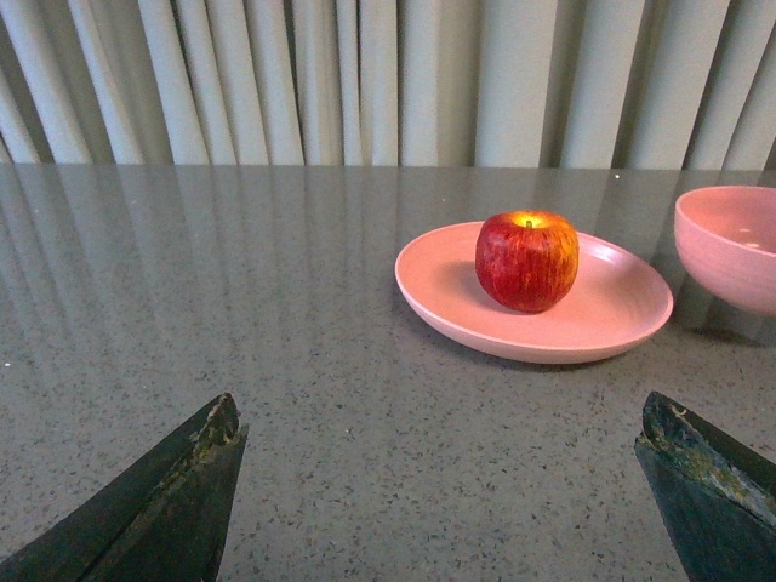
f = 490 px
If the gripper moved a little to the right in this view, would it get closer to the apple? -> yes
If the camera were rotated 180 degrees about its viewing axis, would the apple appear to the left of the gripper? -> yes
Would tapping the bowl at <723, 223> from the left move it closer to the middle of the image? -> no
